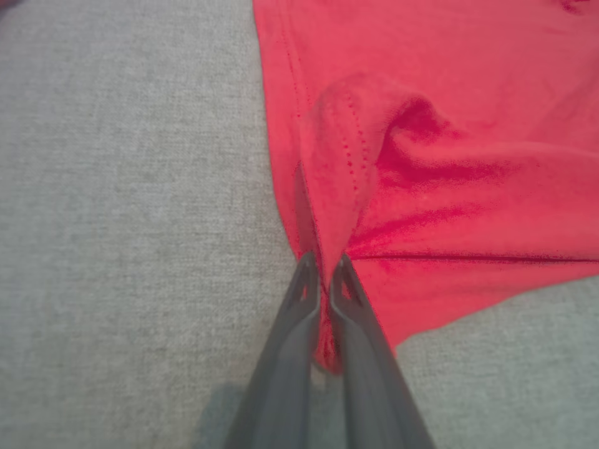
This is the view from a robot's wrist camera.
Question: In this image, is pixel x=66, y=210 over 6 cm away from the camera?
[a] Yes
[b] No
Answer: a

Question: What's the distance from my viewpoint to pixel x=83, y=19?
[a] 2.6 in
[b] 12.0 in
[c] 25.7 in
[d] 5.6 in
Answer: d

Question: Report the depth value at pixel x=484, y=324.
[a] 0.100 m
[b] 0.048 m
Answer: a

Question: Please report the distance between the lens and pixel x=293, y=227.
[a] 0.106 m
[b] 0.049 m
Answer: a

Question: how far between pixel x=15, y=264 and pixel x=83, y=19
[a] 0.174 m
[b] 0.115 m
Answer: b

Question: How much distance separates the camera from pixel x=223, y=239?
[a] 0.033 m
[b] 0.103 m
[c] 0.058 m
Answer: b

